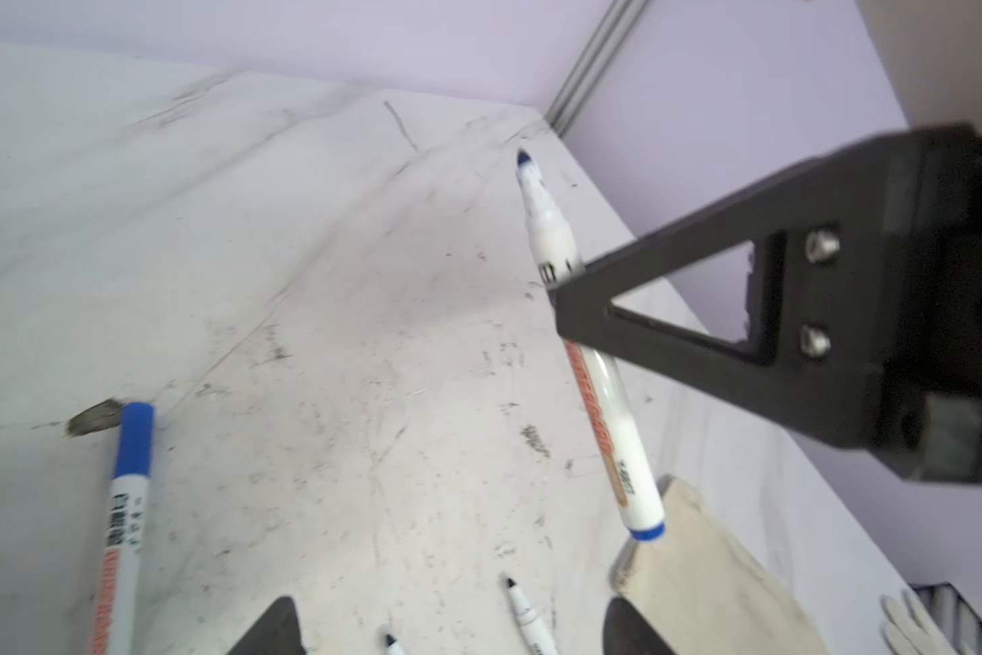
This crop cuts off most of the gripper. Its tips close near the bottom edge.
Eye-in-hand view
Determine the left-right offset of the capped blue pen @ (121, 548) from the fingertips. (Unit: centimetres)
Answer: 13.9 centimetres to the left
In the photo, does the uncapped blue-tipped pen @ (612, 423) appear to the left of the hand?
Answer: No
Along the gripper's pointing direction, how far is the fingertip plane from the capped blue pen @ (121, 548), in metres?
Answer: Around 0.073 metres
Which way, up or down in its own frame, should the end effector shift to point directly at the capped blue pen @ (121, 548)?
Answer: Down
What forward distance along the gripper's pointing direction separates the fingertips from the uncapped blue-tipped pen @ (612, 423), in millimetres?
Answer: Around 59 millimetres
